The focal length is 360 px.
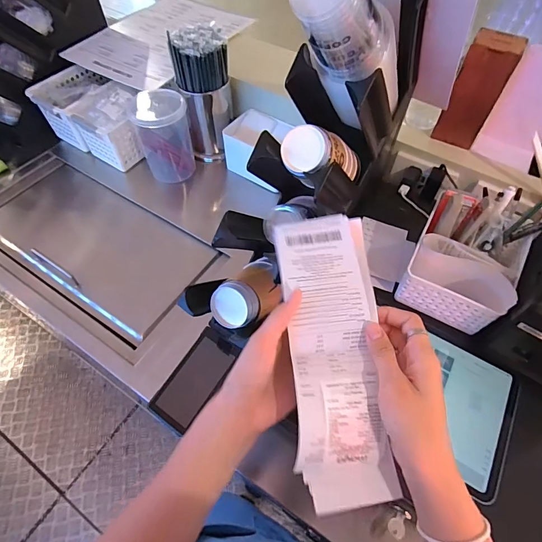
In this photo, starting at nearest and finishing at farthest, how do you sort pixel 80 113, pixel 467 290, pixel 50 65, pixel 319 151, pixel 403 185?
pixel 319 151
pixel 467 290
pixel 403 185
pixel 80 113
pixel 50 65

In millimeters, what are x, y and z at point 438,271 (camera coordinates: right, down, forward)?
(230, 0, 495)

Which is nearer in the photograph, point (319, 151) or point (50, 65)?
point (319, 151)

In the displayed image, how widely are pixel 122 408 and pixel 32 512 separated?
381 mm

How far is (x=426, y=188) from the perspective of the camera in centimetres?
67.5

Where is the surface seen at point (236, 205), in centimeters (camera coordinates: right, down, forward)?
(-11.1, -20.7, 113.9)

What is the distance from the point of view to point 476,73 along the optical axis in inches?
22.37

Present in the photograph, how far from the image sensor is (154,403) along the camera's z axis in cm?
55.0

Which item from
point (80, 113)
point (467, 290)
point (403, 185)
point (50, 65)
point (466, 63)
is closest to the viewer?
point (467, 290)

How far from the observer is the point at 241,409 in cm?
32.0

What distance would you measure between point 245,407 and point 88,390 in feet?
4.230

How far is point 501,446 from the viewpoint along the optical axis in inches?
16.97

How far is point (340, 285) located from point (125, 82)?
71.8cm

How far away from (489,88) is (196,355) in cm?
63.6

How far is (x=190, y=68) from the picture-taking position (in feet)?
2.286

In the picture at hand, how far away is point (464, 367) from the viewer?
0.484 metres

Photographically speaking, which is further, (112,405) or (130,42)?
(112,405)

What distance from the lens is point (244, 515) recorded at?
0.568m

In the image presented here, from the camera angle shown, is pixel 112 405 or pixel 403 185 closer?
pixel 403 185

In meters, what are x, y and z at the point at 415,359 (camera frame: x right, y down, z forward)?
(0.123, 0.075, 0.308)

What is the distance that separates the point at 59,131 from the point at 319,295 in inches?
32.51

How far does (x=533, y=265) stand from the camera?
45.7cm

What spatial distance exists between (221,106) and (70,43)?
40.3cm
